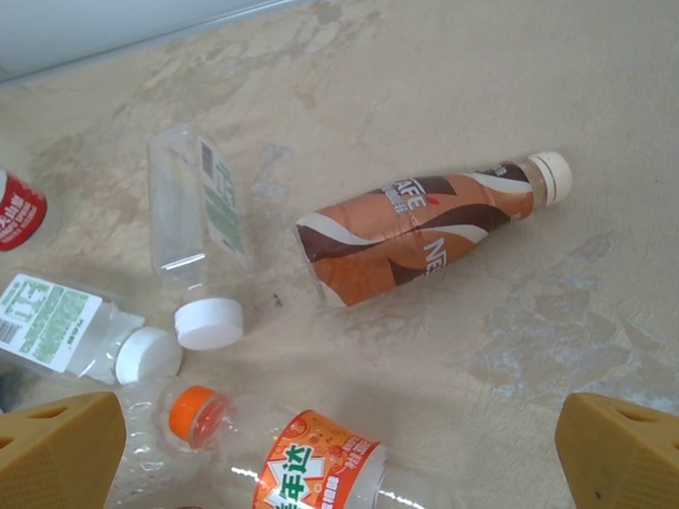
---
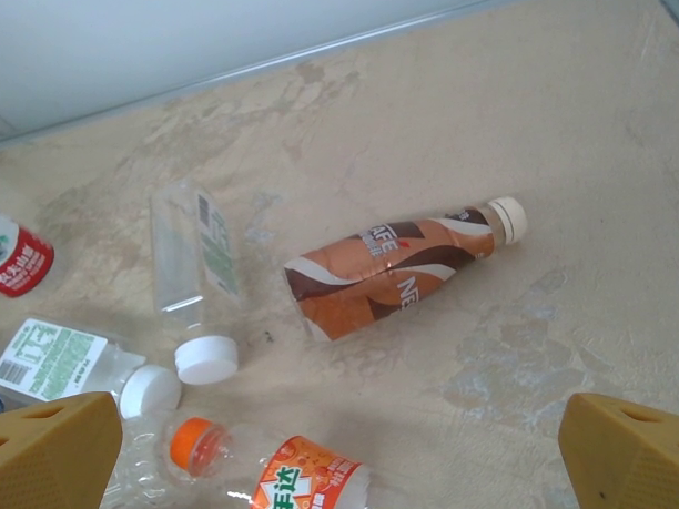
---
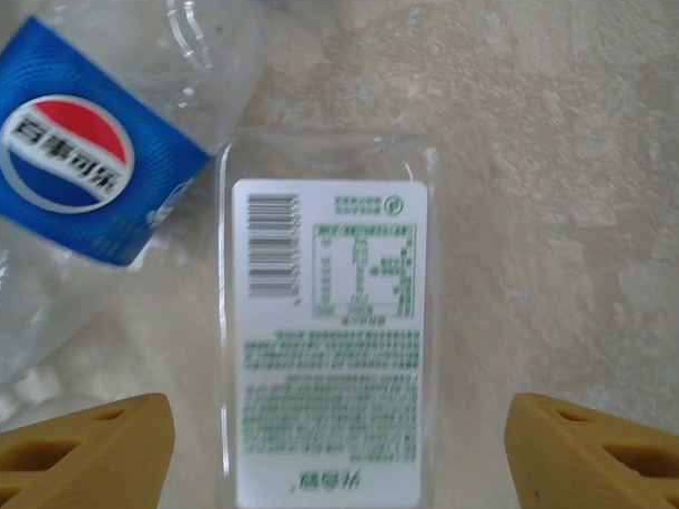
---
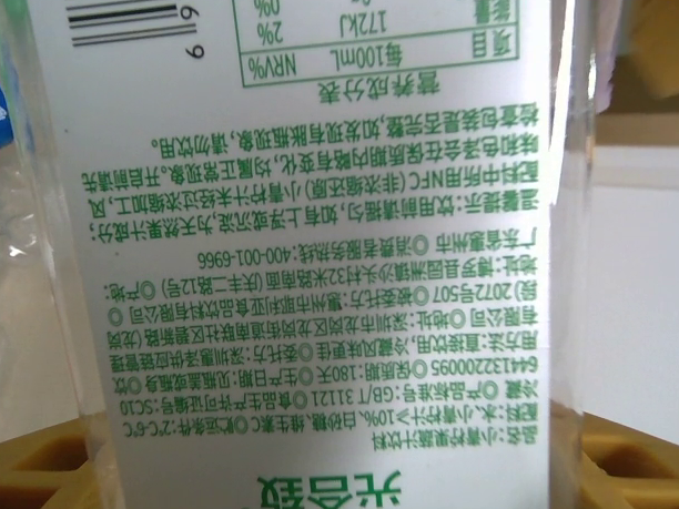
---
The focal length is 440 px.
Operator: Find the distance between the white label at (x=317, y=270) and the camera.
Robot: 4.9 cm
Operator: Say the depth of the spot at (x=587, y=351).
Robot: 56.4 cm
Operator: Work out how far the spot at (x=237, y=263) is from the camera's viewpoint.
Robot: 5.0 cm
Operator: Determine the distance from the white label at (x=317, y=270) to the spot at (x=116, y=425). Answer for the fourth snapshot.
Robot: 3.2 cm
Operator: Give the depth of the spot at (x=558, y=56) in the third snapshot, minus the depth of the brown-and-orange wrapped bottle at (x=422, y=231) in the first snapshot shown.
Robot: -7.9 cm
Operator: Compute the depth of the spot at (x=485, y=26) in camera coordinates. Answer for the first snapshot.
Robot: 36.4 cm
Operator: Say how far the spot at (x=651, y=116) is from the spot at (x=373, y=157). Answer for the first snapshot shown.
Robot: 18.7 cm
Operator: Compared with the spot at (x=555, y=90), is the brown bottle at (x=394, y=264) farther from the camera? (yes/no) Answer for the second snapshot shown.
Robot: No
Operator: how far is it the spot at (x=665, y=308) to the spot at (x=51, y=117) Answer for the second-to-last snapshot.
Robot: 20.9 cm
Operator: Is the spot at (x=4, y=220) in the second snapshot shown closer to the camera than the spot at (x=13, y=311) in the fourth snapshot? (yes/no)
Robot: No
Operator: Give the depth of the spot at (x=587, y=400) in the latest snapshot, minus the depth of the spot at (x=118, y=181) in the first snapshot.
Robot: 14.2 cm
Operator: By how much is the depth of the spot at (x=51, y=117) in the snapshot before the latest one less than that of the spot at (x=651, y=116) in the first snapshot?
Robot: 19.0 cm
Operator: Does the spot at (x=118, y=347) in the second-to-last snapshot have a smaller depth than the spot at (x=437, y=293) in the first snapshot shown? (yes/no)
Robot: Yes
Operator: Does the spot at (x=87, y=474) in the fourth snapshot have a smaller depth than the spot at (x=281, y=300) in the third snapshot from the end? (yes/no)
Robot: Yes
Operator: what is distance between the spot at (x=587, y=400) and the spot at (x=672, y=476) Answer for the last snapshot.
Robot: 57.6 cm
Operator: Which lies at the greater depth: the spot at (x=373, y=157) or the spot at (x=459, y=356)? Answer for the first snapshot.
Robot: The spot at (x=373, y=157)
